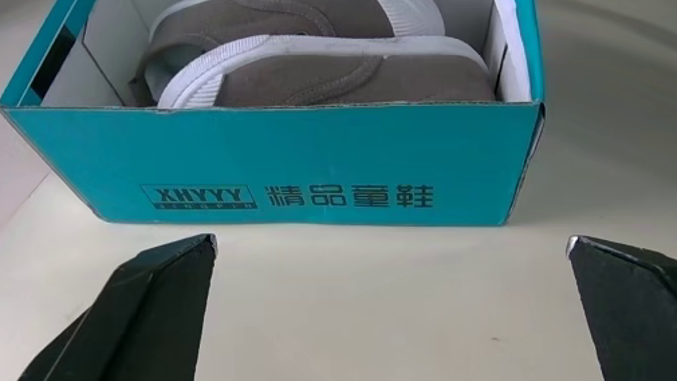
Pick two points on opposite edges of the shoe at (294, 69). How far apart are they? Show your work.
Real size ≈ 14.3 cm
Edge pixels: (179, 72), (486, 66)
Size in pixels = √((486 − 179)² + (72 − 66)²) = 307 px
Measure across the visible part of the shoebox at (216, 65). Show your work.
Real size ≈ 21.8 cm
Edge pixels: (19, 65), (540, 65)
Size in pixels = 540 − 19 = 521 px
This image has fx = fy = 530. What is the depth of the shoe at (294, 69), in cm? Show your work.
Distance = focal length × real size / size in pixels = 530 × 14.3 / 307 = 24.7 cm
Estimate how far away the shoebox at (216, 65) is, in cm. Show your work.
Distance = focal length × real size / size in pixels = 530 × 21.8 / 521 = 22.2 cm
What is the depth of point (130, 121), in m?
0.207
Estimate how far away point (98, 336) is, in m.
0.065
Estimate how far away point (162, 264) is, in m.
0.079
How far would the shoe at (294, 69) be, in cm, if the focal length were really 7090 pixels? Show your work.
Distance = focal length × real size / size in pixels = 7090 × 14.3 / 307 = 330.3 cm
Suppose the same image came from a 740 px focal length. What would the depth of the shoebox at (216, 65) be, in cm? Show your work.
Distance = focal length × real size / size in pixels = 740 × 21.8 / 521 = 31.0 cm
